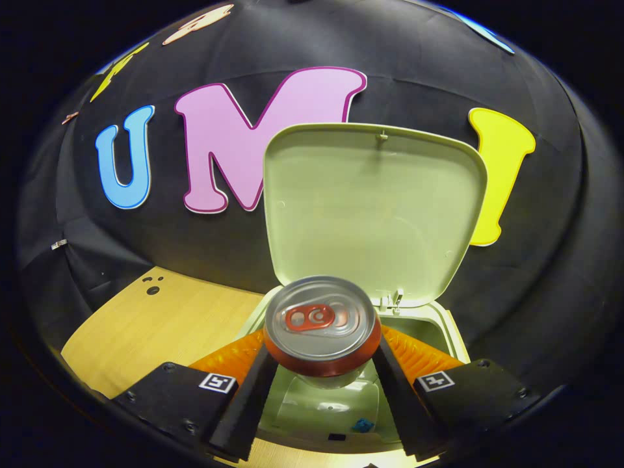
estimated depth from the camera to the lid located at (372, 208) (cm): 17
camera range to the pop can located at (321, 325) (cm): 8
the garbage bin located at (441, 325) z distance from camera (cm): 16
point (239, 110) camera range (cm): 27
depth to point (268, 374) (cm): 9
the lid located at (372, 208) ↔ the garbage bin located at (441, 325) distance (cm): 15
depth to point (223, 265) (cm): 52
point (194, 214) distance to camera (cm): 41
